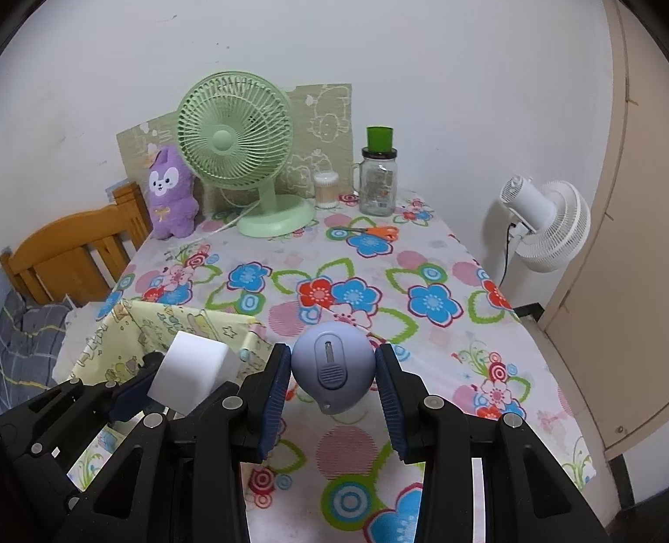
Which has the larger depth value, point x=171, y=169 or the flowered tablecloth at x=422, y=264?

Point x=171, y=169.

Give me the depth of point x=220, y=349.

12.9 cm.

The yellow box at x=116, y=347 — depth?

22.7 cm.

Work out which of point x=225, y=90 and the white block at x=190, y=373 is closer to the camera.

The white block at x=190, y=373.

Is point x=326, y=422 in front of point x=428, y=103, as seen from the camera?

Yes.

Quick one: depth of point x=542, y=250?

55.5 cm.

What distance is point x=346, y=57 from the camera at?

45.4 cm.

